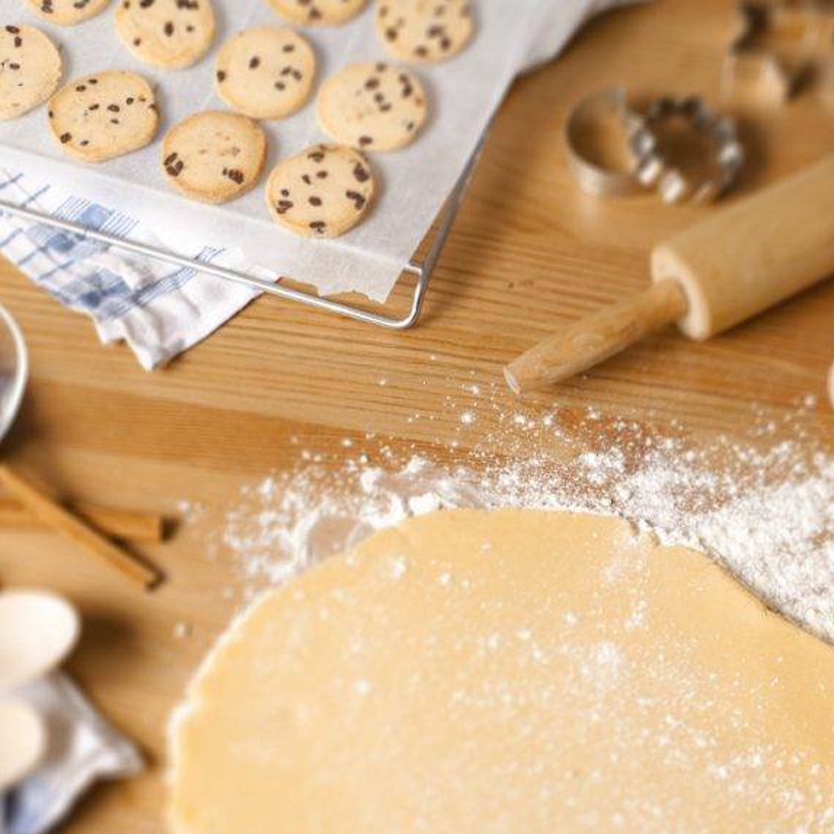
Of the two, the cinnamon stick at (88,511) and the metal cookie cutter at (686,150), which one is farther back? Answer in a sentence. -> Comparing how far the cinnamon stick at (88,511) and the metal cookie cutter at (686,150) are from the camera, the farther is the metal cookie cutter.
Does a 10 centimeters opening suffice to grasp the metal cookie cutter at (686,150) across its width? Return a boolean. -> True
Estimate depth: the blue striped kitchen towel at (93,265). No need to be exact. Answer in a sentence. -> The blue striped kitchen towel at (93,265) has a depth from the camera of 69 centimeters.
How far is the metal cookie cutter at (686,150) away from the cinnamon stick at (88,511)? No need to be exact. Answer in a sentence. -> Taking depth into account, the metal cookie cutter at (686,150) and the cinnamon stick at (88,511) are 32 centimeters apart.
